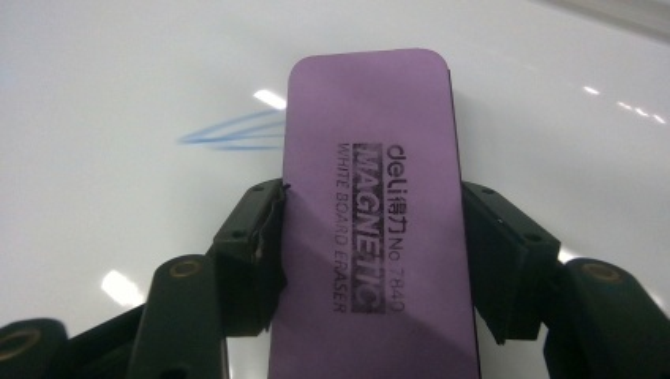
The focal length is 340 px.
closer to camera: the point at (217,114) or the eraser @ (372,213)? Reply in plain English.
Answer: Pretty sure it's the eraser @ (372,213).
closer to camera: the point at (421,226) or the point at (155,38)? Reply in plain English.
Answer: Pretty sure it's the point at (421,226).
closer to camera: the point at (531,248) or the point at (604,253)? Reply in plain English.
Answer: Pretty sure it's the point at (531,248).
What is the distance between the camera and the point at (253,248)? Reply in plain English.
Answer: I'd estimate 7.0 cm.
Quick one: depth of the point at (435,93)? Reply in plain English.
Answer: The point at (435,93) sits about 9.0 cm away.
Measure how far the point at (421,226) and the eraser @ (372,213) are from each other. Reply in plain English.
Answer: 1.2 cm or so.
